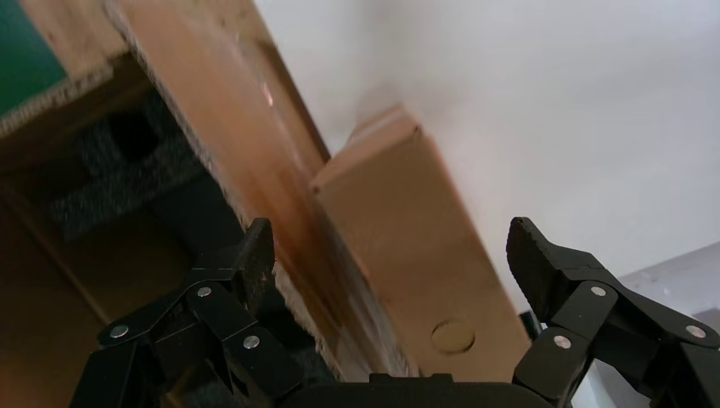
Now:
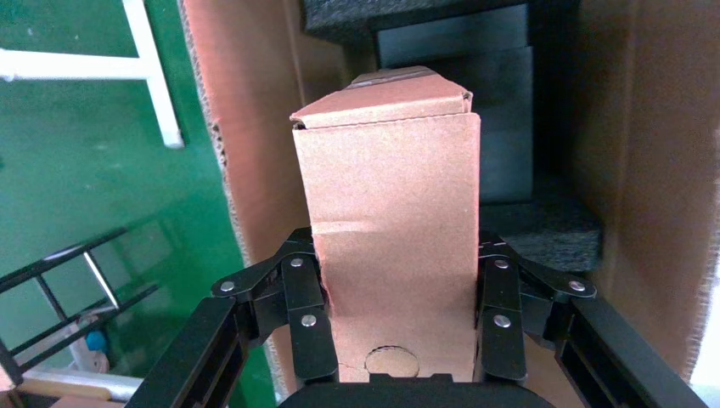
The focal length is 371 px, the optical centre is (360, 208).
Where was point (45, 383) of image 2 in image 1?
out of view
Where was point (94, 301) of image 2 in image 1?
out of view
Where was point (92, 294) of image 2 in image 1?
out of view
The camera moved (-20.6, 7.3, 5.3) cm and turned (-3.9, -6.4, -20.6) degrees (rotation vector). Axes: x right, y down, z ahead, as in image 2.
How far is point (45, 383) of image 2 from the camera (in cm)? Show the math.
Match in image 1: out of view, so can't triangulate
Estimated depth ~ 119.2 cm
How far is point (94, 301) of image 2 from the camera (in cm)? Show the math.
Match in image 1: out of view, so can't triangulate
Estimated depth ~ 152.2 cm
